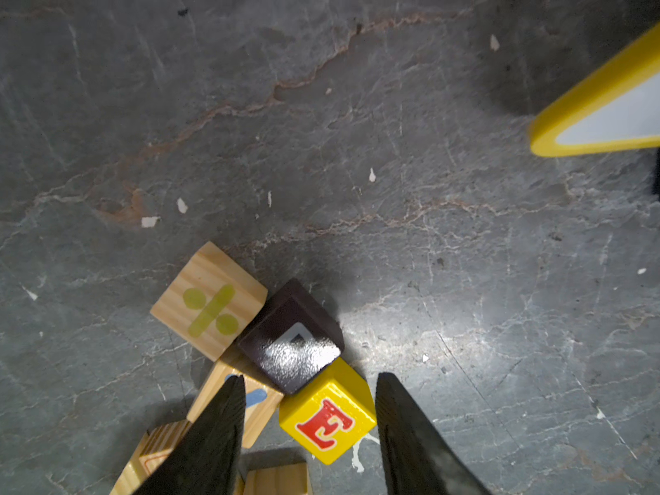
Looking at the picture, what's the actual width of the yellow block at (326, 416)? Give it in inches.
~1.4 in
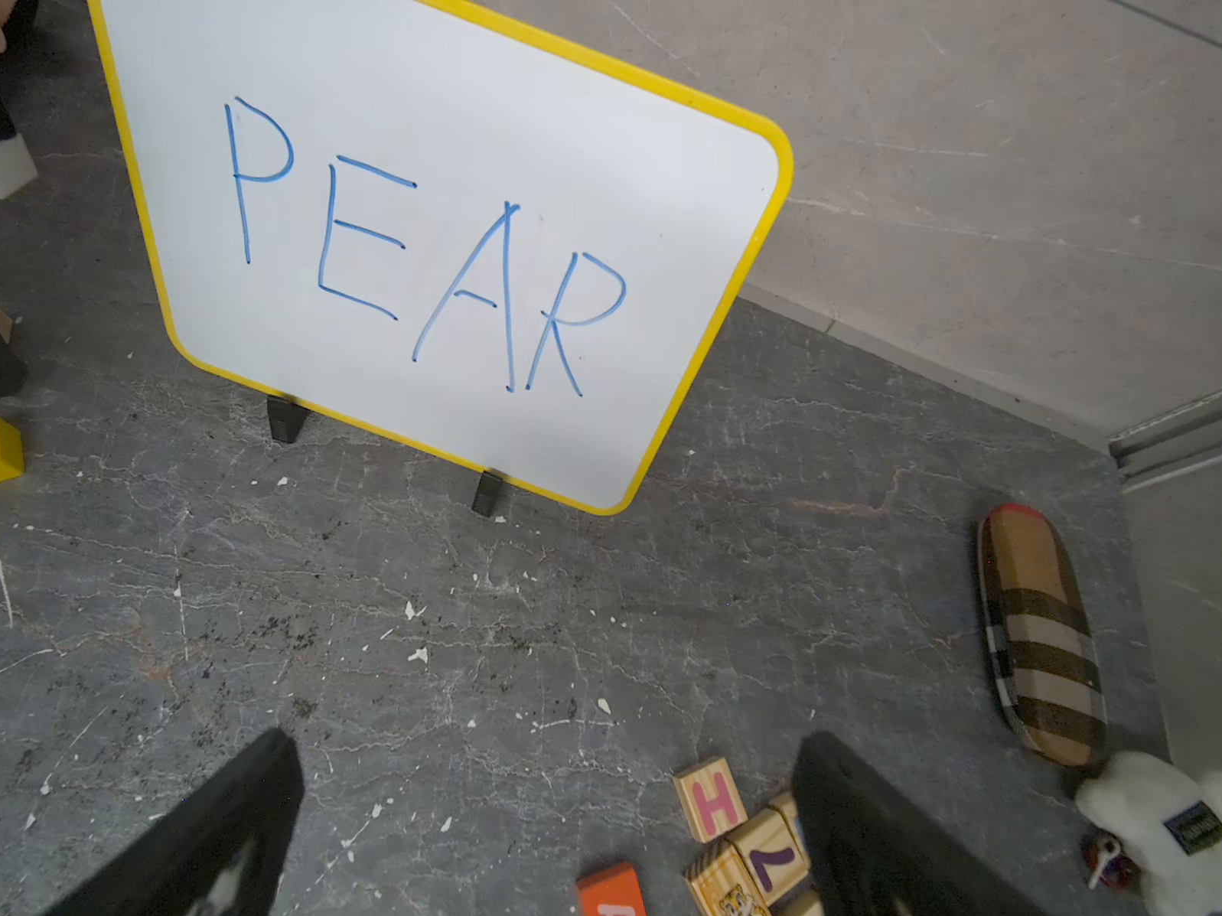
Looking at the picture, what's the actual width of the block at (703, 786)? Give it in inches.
~1.3 in
